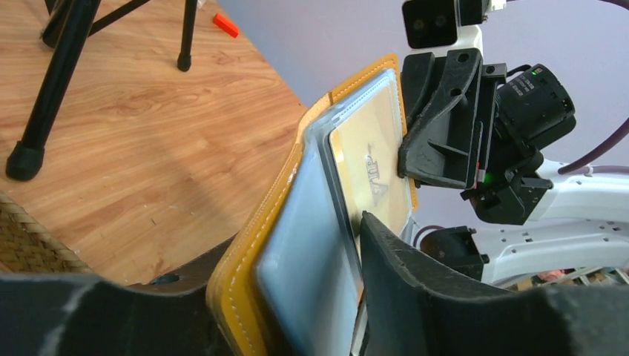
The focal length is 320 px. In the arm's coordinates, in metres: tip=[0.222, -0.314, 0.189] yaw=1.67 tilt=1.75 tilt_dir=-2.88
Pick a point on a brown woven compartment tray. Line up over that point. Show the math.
Brown woven compartment tray: pixel (33, 252)
Spot straight below the gripper: (317, 218)
Offset right in the picture ≈ -0.096 m
Offset up in the picture ≈ 0.011 m (as if seen from straight overhead; perspective puts the point's pixel below the landing spot)
Picture right, in the arm's axes = (cos(yaw), sin(yaw)) = (cos(1.67), sin(1.67)) = (-0.099, 0.995)
Picture up, in the arm's axes = (-sin(yaw), cos(yaw)) = (-0.995, -0.099)
Move = offset right × picture right + offset up × picture up = -0.096 × (-0.099, 0.995) + 0.011 × (-0.995, -0.099) = (-0.001, -0.097) m
Target = tip + move = (0.222, -0.314) + (-0.001, -0.097) = (0.221, -0.411) m
Length of the move = √((-0.001)² + (-0.097)²) = 0.097 m
Already lined up (within 0.02 m)? 0.097 ≥ 0.02, so no
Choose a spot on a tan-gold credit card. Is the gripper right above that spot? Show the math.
Tan-gold credit card: pixel (366, 137)
Spot straight below the gripper: (317, 218)
Offset right in the picture ≈ -0.006 m (as if seen from straight overhead; perspective puts the point's pixel right of the landing spot)
Offset up in the picture ≈ 0.017 m
Picture right, in the arm's axes = (cos(yaw), sin(yaw)) = (cos(1.67), sin(1.67)) = (-0.099, 0.995)
Picture up, in the arm's axes = (-sin(yaw), cos(yaw)) = (-0.995, -0.099)
Move = offset right × picture right + offset up × picture up = -0.006 × (-0.099, 0.995) + 0.017 × (-0.995, -0.099) = (-0.016, -0.008) m
Target = tip + move = (0.222, -0.314) + (-0.016, -0.008) = (0.206, -0.322) m
Length of the move = √((-0.016)² + (-0.008)²) = 0.018 m
Lined up (within 0.02 m)? 0.018 < 0.02, so yes
